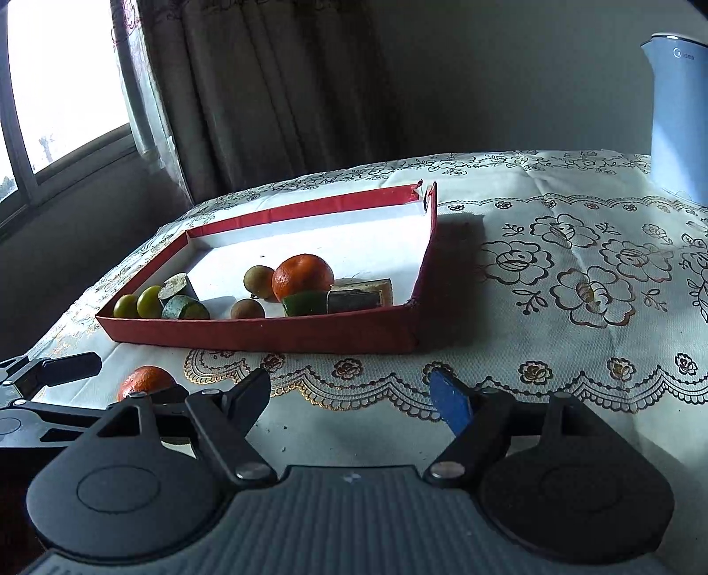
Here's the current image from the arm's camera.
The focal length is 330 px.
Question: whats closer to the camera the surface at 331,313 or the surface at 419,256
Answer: Pretty sure it's the surface at 331,313.

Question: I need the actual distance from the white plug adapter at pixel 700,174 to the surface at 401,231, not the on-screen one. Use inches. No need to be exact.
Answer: I don't see a white plug adapter.

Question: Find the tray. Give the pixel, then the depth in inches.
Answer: 265,330, 8 inches

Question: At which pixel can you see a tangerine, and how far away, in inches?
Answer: 146,380, 7 inches

